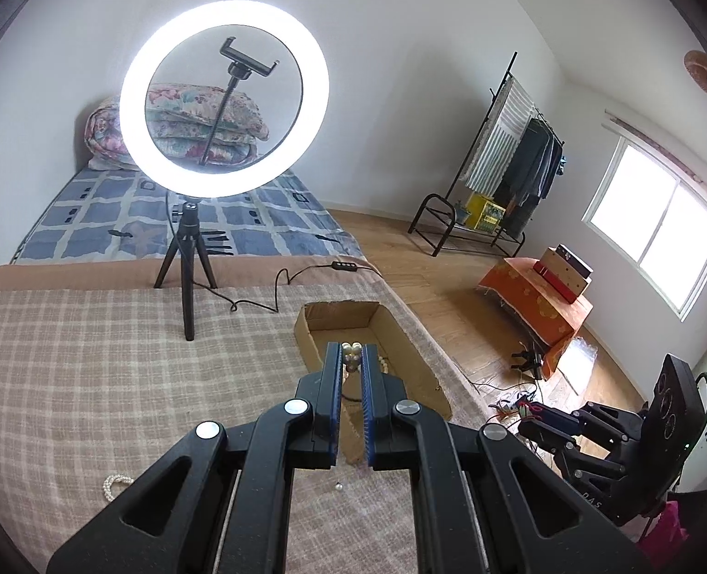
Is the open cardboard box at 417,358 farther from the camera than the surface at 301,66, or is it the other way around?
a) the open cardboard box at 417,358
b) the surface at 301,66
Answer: a) the open cardboard box at 417,358
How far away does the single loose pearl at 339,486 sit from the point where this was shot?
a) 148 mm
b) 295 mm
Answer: b) 295 mm
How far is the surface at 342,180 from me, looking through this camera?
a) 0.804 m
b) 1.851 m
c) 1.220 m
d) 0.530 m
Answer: b) 1.851 m
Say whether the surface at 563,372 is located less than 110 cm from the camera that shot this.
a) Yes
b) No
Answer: b) No
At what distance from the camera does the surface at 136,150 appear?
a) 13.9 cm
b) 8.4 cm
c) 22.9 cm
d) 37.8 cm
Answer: c) 22.9 cm
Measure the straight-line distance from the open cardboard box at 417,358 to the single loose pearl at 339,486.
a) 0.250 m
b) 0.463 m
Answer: a) 0.250 m
